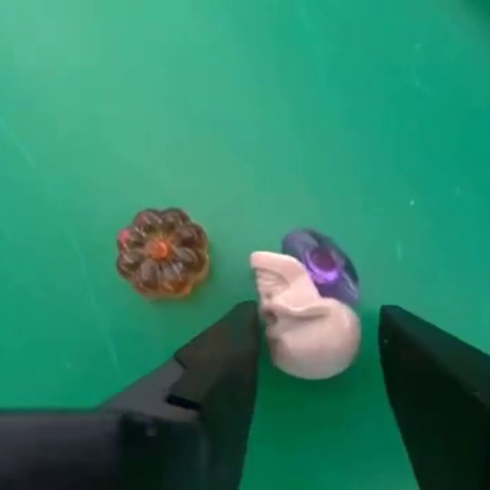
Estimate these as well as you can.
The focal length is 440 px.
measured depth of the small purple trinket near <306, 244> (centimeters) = 11.5
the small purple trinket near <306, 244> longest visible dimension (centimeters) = 2.5
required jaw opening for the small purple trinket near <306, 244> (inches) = 0.4
